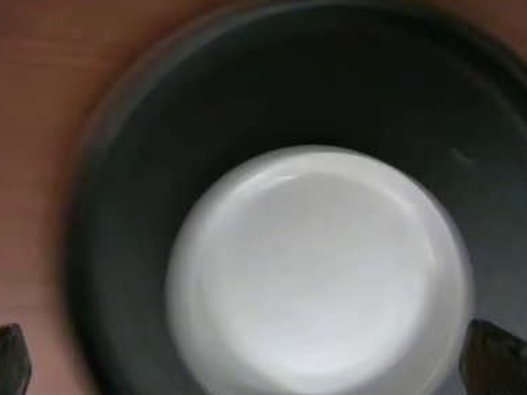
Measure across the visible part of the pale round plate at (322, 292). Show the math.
Real size ≈ 20.4 cm
Opposite edges: (167, 290), (471, 290)
Size in the image = 471 − 167 = 304 px
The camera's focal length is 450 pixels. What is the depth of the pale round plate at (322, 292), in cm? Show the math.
Depth = focal length × real size ÷ size in the image = 450 × 20.4 ÷ 304 = 30.2 cm
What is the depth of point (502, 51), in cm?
29.5
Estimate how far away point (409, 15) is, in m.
0.294
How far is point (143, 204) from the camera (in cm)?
29.7
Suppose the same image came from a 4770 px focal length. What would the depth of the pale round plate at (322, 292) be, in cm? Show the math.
Depth = focal length × real size ÷ size in the image = 4770 × 20.4 ÷ 304 = 320.1 cm
